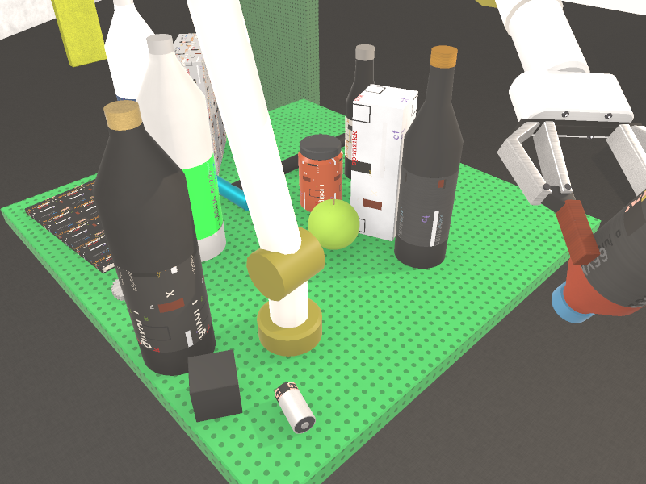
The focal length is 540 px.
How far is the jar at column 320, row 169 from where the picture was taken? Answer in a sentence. The depth of the jar at column 320, row 169 is 33 inches.
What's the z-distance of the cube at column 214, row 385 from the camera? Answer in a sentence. The cube at column 214, row 385 has a depth from the camera of 22 inches.
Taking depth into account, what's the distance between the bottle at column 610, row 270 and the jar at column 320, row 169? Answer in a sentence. Going straight from the bottle at column 610, row 270 to the jar at column 320, row 169 covers 22 inches.
